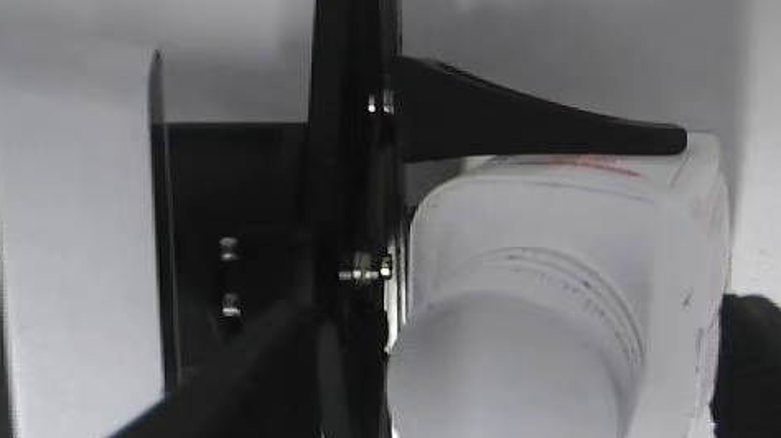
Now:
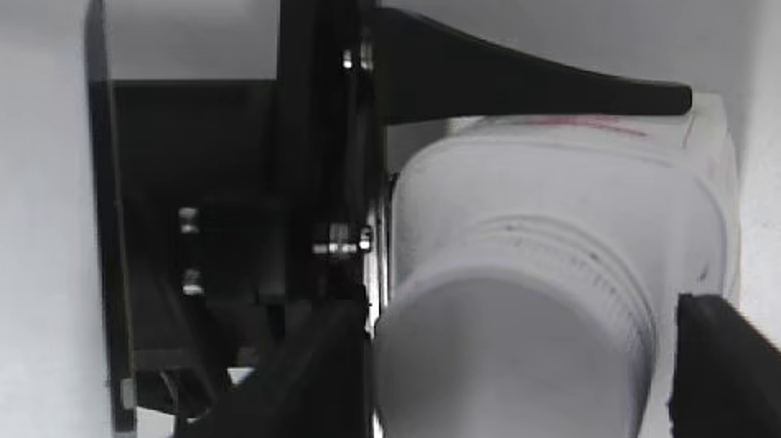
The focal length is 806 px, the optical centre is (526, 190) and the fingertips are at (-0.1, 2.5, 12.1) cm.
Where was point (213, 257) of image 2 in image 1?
[249, 282]
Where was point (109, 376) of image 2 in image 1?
[163, 387]
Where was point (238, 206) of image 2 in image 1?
[271, 236]
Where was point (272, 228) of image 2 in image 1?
[302, 255]
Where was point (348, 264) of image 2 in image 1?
[370, 289]
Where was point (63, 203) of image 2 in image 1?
[126, 235]
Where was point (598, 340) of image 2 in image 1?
[589, 358]
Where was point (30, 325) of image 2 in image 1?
[97, 340]
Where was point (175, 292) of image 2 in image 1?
[215, 313]
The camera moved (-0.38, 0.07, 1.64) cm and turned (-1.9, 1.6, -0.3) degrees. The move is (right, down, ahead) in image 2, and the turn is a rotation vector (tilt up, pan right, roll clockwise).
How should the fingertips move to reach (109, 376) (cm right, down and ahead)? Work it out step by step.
Same point in image 1: (163, 387)
Lens distortion: small
Corrected for the turn = (163, 387) rotated by (1.9, -1.6, 0.3) degrees = (137, 359)
Parallax in x = 137 - 109 = 28 px
Pixels from centre = 137 - 526 = -389 px
Depth = (focal length * move right - pixels from centre * move ahead) / parallax = (806 * (-0.38) - (-389) * 1.64) / 28 = (-306.28 - (-637.96)) / 28 = 331.68 / 28 = 11.8 cm
Right of the camera = (x - centre x) * depth / focal length = (109 - 526) * 11.8 / 806 = -6.1 cm
Down from the camera = (y - centre y) * depth / focal length = (376 - 190) * 11.8 / 806 = 2.7 cm
From the fingertips = (right, down, depth) - fingertips = (-6.1, 2.7, 11.8) - (-0.1, 2.5, 12.1) = (-6.0, 0.2, -0.3) cm
Between the fingers? no
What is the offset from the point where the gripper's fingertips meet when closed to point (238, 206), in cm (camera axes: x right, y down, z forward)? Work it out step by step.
Same point in image 1: (271, 236)
Lens distortion: small
Corrected for the turn = (271, 236) rotated by (1.9, -1.6, 0.3) degrees = (246, 208)
Parallax in x = 246 - 238 = 8 px, too small to triangulate
Estimated depth ~ 15.6 cm
Right of the camera = (x - centre x) * depth / focal length = (238 - 526) * 15.6 / 806 = -5.6 cm
Down from the camera = (y - centre y) * depth / focal length = (206 - 190) * 15.6 / 806 = 0.3 cm
From the fingertips = (right, down, depth) - fingertips = (-5.6, 0.3, 15.6) - (-0.1, 2.5, 12.1) = (-5.5, -2.2, 3.5) cm
Between the fingers? no
